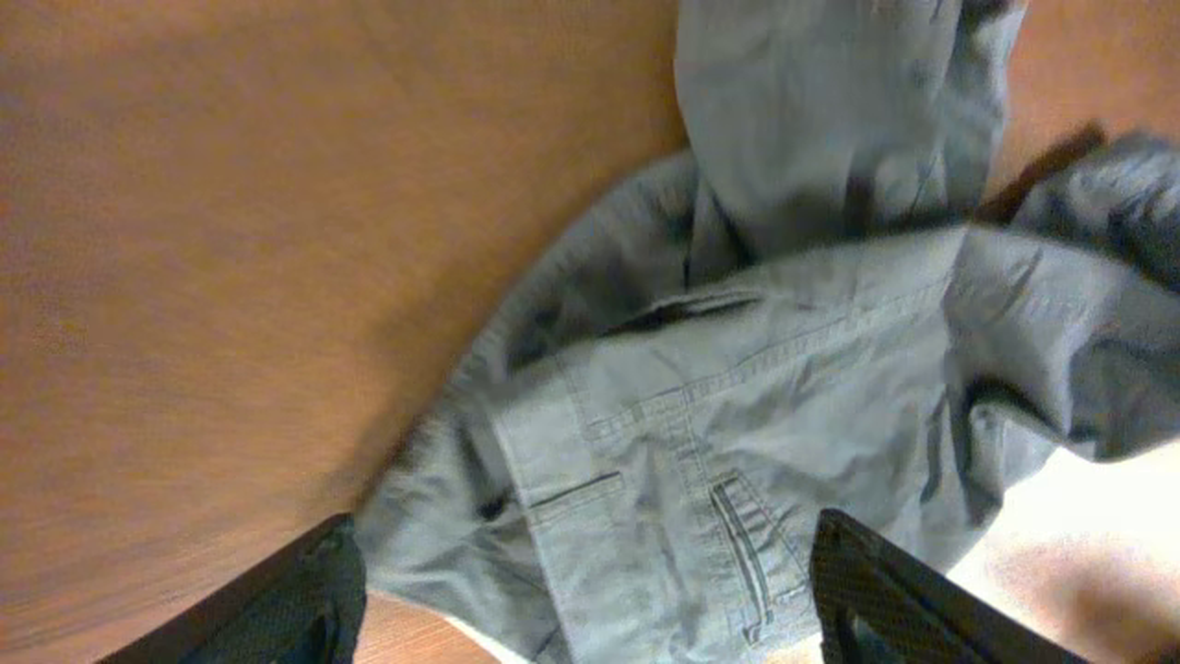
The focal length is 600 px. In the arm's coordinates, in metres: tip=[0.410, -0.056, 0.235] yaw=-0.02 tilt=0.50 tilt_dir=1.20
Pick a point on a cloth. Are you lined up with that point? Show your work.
Cloth: at (760, 358)
Spot straight below the gripper: (517, 411)
Gap right in the image ~ 0.120 m
Gap up in the image ~ 0.024 m
Image right, in the arm's axes = (cos(yaw), sin(yaw)) = (cos(-0.02), sin(-0.02)) = (1.000, -0.020)
Image up, in the arm's axes = (-sin(yaw), cos(yaw)) = (0.020, 1.000)
Move = gap right * image right + gap up * image up = 0.120 * (1.000, -0.020) + 0.024 * (0.020, 1.000) = (0.120, 0.022) m
Goal = tip + move = (0.410, -0.056) + (0.120, 0.022) = (0.530, -0.034) m
Length of the move = sqrt(0.120**2 + 0.022**2) = 0.122 m
Lined up (within 0.02 m)? 0.122 >= 0.02, so no
